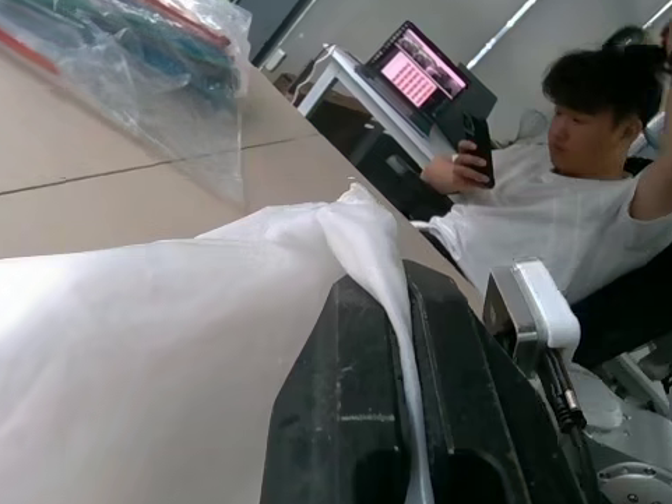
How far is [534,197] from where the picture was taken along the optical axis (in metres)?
1.13

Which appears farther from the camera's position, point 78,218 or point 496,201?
point 496,201

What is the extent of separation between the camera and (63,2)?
15.42 inches

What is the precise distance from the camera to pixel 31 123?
33.0cm

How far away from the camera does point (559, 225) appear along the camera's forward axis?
3.585 ft

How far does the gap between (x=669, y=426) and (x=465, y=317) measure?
0.954ft

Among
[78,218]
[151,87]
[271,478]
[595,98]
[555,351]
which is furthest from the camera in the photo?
[595,98]

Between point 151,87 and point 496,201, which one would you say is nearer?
point 151,87

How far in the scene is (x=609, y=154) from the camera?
1.05 meters

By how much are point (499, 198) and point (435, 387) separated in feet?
3.83

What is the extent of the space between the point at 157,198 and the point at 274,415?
0.33 m

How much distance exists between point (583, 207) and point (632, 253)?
0.13m

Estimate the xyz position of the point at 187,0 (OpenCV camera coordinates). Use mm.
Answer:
(-148, -253, 546)

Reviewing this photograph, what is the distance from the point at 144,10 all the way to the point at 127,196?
20.1cm

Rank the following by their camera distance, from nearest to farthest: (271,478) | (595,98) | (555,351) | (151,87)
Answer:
(271,478)
(555,351)
(151,87)
(595,98)

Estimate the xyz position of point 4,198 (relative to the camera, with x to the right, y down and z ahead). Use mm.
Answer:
(-166, -27, 273)

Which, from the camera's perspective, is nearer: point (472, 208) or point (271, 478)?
point (271, 478)

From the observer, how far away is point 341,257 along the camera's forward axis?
87mm

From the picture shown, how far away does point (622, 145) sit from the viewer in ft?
3.44

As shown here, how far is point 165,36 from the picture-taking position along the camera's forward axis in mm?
467

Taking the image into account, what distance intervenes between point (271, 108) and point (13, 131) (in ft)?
1.25

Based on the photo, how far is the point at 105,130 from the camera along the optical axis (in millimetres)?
381

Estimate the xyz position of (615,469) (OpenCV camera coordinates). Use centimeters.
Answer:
(13.7, 10.7, 26.9)
